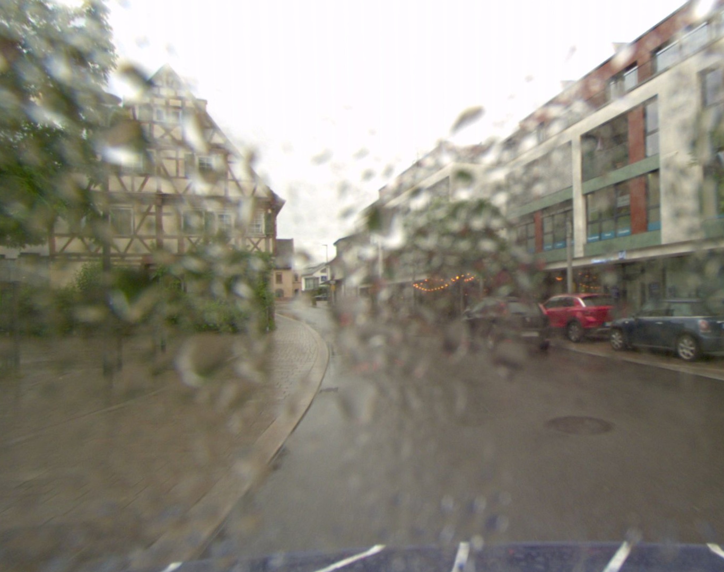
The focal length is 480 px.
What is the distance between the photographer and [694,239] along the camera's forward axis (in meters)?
14.9

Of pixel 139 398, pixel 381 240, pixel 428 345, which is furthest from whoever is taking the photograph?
pixel 381 240

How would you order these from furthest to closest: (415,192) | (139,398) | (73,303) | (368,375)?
(415,192), (73,303), (368,375), (139,398)

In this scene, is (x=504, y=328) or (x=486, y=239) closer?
(x=504, y=328)

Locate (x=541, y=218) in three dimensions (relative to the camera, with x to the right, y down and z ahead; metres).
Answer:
(10.00, -3.76, 25.27)

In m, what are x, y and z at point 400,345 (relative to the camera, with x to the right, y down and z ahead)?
(1.38, 1.96, 15.79)

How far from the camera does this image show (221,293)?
24341mm

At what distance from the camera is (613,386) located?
7.86 metres

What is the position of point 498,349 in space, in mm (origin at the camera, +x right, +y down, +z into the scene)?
(4113, 1881, 13720)

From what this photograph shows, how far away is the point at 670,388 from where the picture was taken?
7455mm

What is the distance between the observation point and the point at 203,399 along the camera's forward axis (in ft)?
28.3

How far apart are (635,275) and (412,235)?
36.0 feet

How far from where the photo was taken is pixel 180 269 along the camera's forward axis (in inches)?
1063

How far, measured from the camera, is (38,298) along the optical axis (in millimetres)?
21566

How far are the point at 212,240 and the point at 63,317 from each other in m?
6.19

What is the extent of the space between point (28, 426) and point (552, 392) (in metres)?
7.33

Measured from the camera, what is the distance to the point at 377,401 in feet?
25.5

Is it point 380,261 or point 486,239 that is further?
point 380,261

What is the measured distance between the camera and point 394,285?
48.8 meters

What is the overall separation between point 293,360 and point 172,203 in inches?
696

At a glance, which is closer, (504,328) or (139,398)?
(139,398)

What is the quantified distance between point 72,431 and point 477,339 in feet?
30.4

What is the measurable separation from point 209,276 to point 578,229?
56.1 feet
